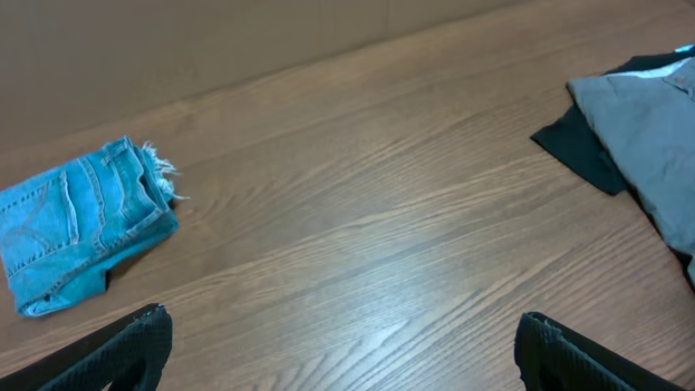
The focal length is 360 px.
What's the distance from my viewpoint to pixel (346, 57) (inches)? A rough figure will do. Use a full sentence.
Measured from the camera, pixel (346, 57) is 30 in away.
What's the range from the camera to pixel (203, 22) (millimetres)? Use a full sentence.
The camera is separated from pixel (203, 22) by 603 mm.
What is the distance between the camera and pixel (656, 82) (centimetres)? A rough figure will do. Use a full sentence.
The camera is separated from pixel (656, 82) by 66 cm.
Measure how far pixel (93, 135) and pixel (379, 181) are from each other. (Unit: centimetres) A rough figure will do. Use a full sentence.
A straight line from pixel (93, 135) to pixel (379, 181) would be 53 cm long.
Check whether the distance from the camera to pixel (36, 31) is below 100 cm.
Yes.
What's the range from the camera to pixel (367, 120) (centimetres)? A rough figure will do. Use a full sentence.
Looking through the camera, pixel (367, 120) is about 66 cm away.
